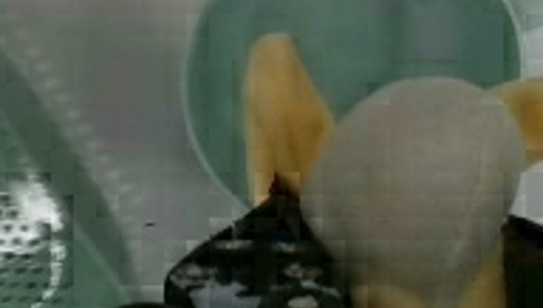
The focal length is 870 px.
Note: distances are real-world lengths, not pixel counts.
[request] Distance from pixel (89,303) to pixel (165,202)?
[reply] 5.3 centimeters
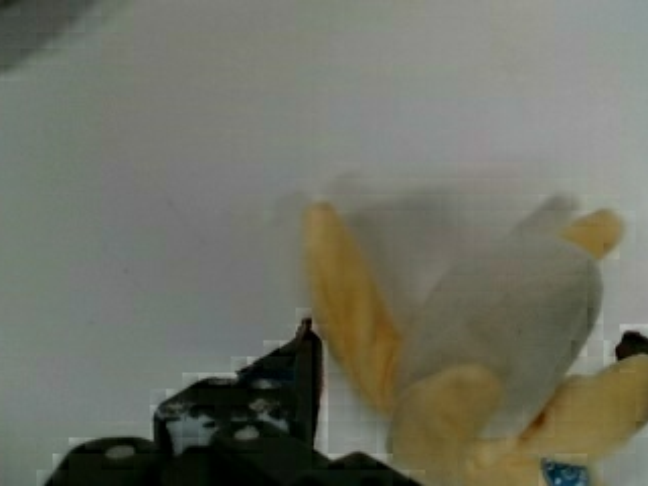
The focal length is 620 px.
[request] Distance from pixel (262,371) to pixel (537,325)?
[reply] 7.0 centimeters
